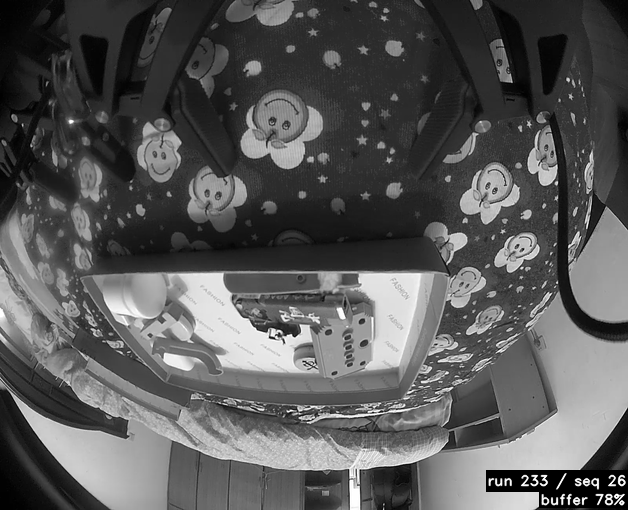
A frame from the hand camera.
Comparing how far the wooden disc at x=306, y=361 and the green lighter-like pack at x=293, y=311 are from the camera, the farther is the wooden disc.
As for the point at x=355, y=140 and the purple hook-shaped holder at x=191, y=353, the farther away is the purple hook-shaped holder at x=191, y=353.
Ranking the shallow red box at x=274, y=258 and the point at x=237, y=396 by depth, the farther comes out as the point at x=237, y=396.
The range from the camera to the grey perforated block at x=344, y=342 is 15.2 cm.
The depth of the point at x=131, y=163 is 10.8 cm.
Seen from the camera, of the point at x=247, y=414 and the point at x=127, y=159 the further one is the point at x=247, y=414.
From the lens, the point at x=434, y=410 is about 56.5 cm away.
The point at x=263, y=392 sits 21.2 cm from the camera.
